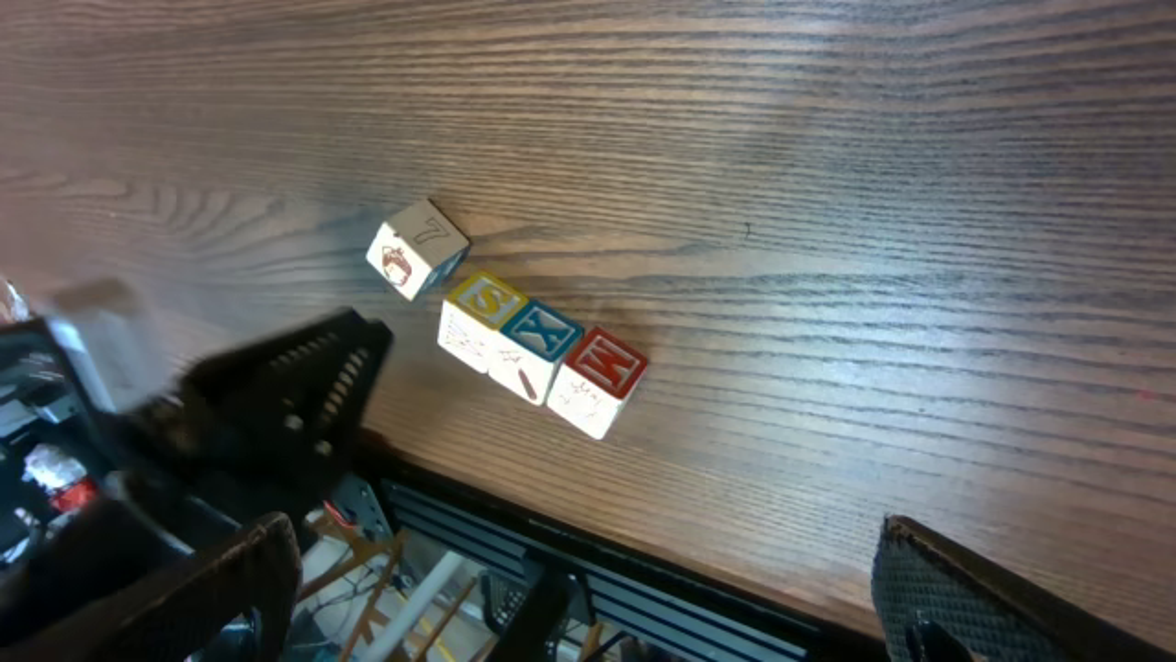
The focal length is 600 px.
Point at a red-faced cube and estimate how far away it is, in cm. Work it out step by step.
Pixel: (601, 368)
Edges: (570, 420), (621, 342)
Size in pixels = sqrt((621 - 570)^2 + (420 - 342)^2) = 93 px
True size: about 4.2 cm
Depth = focal length * true size / size in pixels = 600 * 4.2 / 93 = 27.1 cm
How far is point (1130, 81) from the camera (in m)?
0.140
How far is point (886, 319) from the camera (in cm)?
20.1
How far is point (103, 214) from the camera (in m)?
0.483
